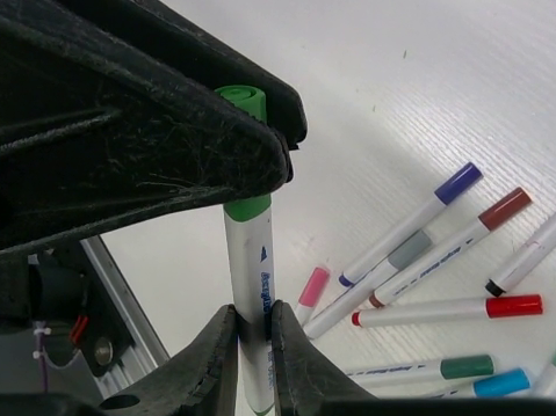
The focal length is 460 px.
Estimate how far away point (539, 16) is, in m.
0.284
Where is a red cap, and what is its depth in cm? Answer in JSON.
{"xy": [524, 305], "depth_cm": 27.1}
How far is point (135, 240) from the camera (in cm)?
48.5
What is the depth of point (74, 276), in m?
0.497
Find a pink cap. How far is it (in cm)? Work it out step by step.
Position in the image: (320, 276)
Endpoints: (305, 305), (324, 267)
Size in pixels = √((324 - 305)² + (305 - 267)²) = 42 px
Real size ≈ 3.3 cm
Distance = focal length · real size / size in pixels = 460 · 3.3 / 42 = 36.1 cm
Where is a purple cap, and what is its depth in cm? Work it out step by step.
Position in the image: (468, 175)
Endpoints: (440, 198), (477, 168)
Size in pixels = √((477 - 440)² + (198 - 168)²) = 48 px
Real size ≈ 2.9 cm
Distance = focal length · real size / size in pixels = 460 · 2.9 / 48 = 27.8 cm
